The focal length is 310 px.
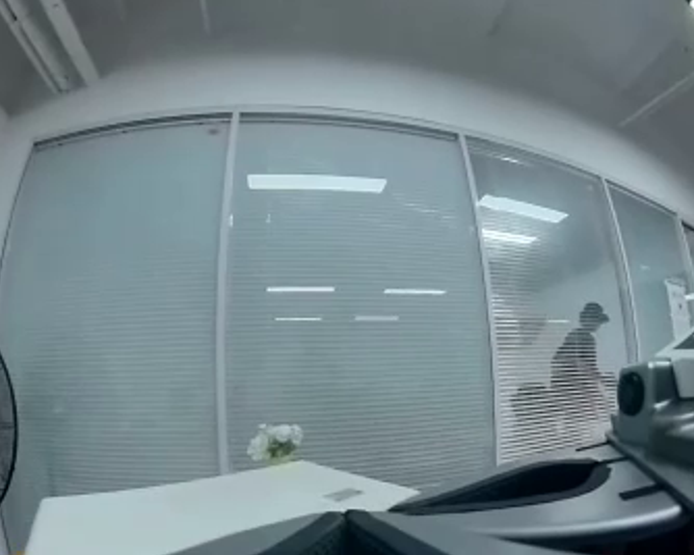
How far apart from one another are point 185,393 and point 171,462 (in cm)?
25.5

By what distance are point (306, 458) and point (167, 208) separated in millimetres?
1101

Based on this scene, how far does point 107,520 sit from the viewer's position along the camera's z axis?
20.9 centimetres

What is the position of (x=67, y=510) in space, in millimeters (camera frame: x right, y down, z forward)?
(-317, 241, 212)

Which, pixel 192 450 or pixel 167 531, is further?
pixel 192 450

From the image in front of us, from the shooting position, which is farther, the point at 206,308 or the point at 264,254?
the point at 264,254

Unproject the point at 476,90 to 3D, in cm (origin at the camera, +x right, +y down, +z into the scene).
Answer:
(74.4, -111.5, 171.7)

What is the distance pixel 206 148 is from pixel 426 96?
3.705 ft

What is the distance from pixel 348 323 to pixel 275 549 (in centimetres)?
108.6

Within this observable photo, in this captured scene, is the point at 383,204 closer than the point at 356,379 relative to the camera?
No

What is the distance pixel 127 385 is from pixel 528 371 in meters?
1.614

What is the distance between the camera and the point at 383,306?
118.7 centimetres

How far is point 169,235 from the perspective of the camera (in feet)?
3.726

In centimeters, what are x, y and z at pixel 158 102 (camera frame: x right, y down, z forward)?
(-86.7, -87.1, 132.8)

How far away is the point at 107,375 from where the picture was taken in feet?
3.046

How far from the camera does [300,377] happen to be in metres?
1.048

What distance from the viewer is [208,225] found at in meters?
1.174

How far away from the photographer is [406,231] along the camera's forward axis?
1311 mm

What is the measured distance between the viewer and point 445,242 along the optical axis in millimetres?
1332

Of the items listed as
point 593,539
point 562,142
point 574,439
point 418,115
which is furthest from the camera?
point 562,142

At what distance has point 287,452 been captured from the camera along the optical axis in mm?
660

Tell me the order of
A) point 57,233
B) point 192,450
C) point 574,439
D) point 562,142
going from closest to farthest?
point 192,450, point 57,233, point 574,439, point 562,142

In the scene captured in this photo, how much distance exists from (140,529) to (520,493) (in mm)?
333
